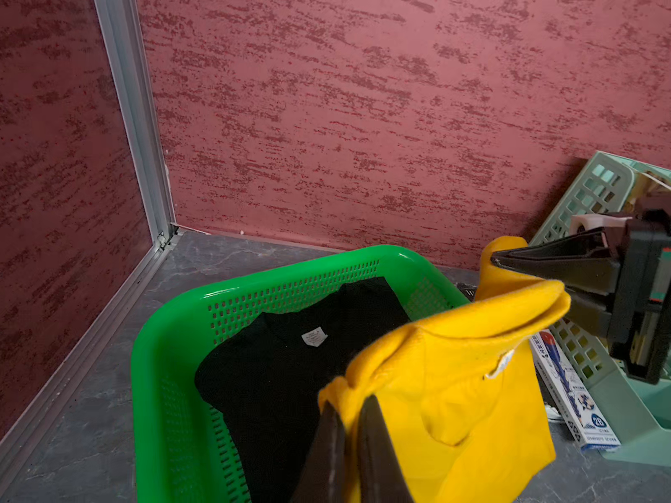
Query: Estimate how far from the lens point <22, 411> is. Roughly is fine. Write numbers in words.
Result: Three hundred thirty-six millimetres
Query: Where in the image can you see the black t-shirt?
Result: <283, 371>
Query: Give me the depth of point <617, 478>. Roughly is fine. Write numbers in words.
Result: Three hundred thirty-six millimetres
